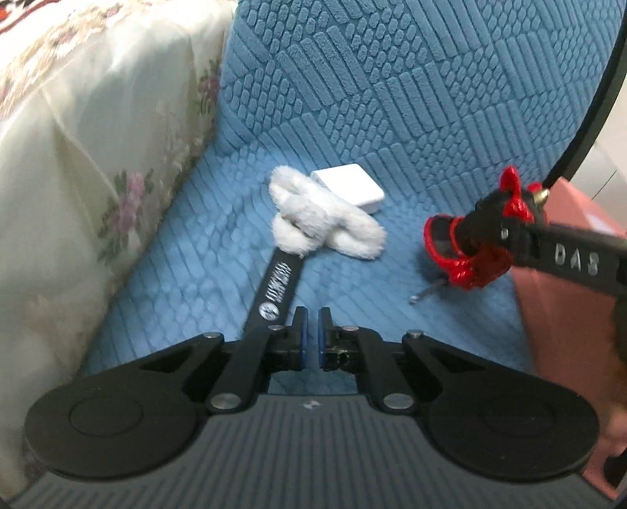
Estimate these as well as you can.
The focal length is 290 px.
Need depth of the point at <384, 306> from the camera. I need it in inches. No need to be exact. ~9 in
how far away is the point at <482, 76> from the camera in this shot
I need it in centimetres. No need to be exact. ~20 cm
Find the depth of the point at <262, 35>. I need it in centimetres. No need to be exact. ~20 cm
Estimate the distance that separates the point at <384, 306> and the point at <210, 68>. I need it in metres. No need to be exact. ~0.26 m
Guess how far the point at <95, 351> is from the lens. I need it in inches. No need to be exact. ~6 in
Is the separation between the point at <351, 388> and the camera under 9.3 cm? no
